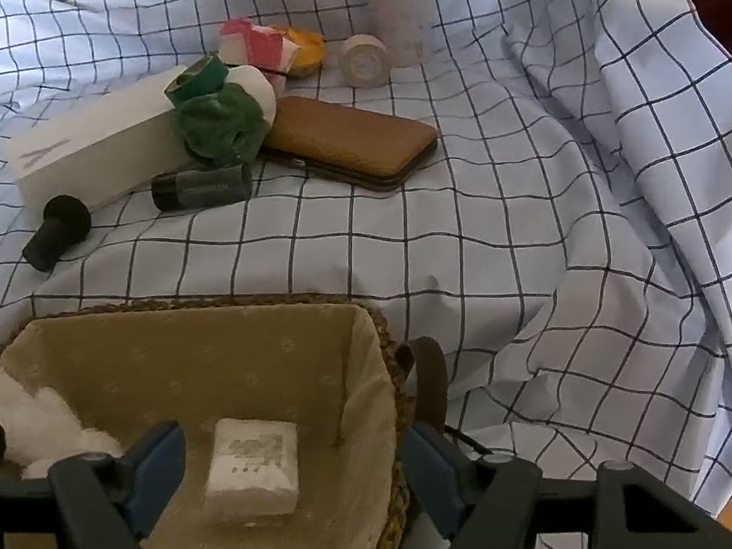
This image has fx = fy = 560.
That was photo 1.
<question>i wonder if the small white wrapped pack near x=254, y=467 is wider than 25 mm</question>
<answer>Yes.</answer>
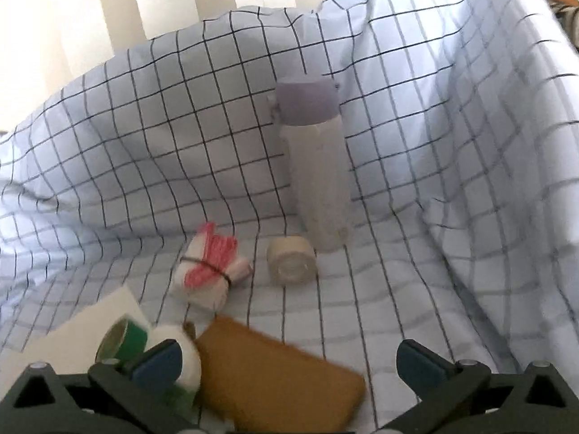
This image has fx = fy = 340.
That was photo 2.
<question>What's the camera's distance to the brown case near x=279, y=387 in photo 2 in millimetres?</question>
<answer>228 mm.</answer>
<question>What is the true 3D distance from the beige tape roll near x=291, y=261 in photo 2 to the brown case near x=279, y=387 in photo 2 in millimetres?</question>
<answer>127 mm.</answer>
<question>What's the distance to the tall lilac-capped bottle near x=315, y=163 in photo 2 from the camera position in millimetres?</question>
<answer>306 mm.</answer>
